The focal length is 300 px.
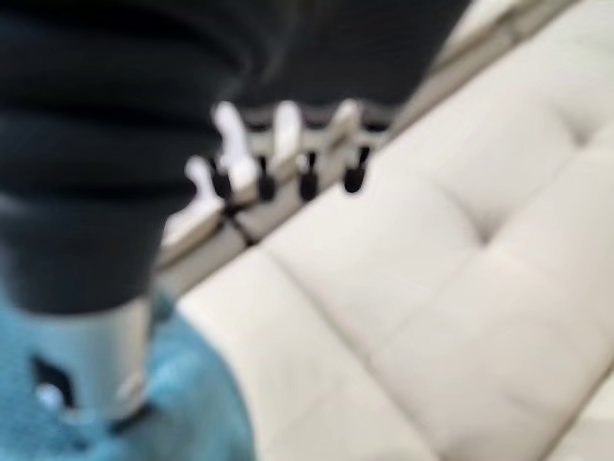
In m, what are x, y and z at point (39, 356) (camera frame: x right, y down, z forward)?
(-0.055, 0.024, 0.066)

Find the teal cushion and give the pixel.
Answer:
(192, 413)

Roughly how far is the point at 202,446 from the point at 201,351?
3.1 cm

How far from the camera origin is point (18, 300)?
5.8cm

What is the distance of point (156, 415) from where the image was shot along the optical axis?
9.1cm

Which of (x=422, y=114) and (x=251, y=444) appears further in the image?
(x=422, y=114)

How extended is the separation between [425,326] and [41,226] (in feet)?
1.170

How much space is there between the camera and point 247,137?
4.85 inches

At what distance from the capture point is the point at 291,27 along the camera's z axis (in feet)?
0.200

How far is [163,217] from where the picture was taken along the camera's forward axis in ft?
0.202

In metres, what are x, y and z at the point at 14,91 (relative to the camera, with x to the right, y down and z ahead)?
(-0.039, -0.022, 0.042)

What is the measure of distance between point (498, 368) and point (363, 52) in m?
0.352

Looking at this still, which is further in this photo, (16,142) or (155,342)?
(155,342)

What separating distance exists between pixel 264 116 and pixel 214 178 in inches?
1.74

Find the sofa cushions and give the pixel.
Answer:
(460, 239)

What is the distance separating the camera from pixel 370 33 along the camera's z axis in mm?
69

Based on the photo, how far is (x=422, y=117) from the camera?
494 millimetres

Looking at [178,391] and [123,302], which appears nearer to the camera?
[123,302]

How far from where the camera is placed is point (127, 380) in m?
0.081
